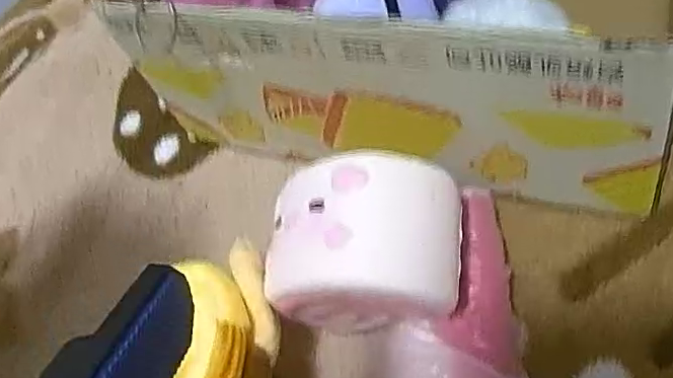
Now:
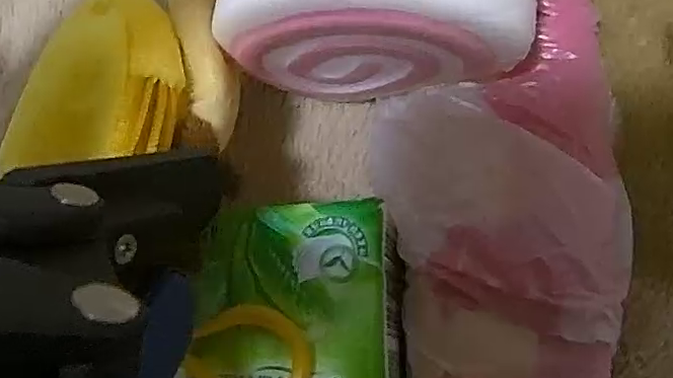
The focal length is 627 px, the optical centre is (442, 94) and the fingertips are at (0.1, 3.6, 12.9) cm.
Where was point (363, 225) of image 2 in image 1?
out of view
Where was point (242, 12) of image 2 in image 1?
[285, 292]
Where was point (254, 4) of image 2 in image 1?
[293, 289]
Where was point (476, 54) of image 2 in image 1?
[426, 311]
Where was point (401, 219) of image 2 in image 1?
out of view
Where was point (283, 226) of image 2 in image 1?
out of view
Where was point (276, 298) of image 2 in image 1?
out of view
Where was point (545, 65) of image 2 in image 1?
[471, 310]
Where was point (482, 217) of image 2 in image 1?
out of view
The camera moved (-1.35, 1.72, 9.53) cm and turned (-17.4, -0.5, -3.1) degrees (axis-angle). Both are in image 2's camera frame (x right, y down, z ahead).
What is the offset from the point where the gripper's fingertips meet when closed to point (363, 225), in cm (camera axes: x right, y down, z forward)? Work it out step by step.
In image 1: out of view, so can't triangulate
Depth by eye ≈ 13.2 cm
Right of the camera = (x - centre x) · depth / focal length = (363 - 442) · 13.2 / 627 = -1.7 cm
Down from the camera = (y - centre y) · depth / focal length = (225 - 94) · 13.2 / 627 = 2.8 cm
From the fingertips = (right, down, depth) - fingertips = (-1.7, 2.8, 13.2) - (0.1, 3.6, 12.9) = (-1.8, -0.8, 0.3) cm
If I closed now, would that point be between the fingertips? yes
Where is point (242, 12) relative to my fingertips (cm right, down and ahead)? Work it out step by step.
In image 1: (285, 292)
Lens distortion: too large to triangulate
Depth by eye ≈ 12.2 cm
Right of the camera ≈ -4.1 cm
Down from the camera ≈ -1.7 cm
From the fingertips = (right, down, depth) - fingertips = (-4.1, -1.7, 12.2) - (0.1, 3.6, 12.9) = (-4.2, -5.3, -0.7) cm
If I closed now, would that point be between the fingertips? no
